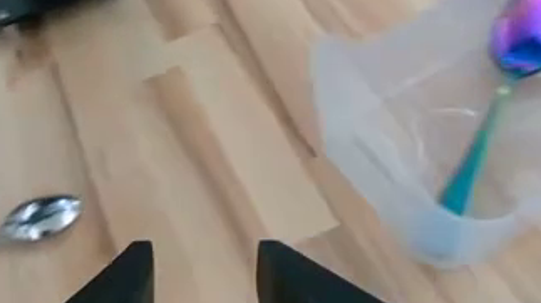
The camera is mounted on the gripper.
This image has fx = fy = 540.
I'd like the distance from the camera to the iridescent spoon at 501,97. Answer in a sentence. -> I'd estimate 38.9 cm.
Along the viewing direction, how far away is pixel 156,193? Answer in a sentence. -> The camera is 36.3 cm from pixel 156,193.
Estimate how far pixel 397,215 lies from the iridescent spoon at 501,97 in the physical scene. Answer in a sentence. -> It's about 11.3 cm.
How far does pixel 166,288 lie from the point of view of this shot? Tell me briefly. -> Close to 32.5 cm.
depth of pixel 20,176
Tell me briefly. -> Depth: 37.6 cm.
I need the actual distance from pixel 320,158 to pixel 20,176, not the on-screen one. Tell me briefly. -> Roughly 21.5 cm.
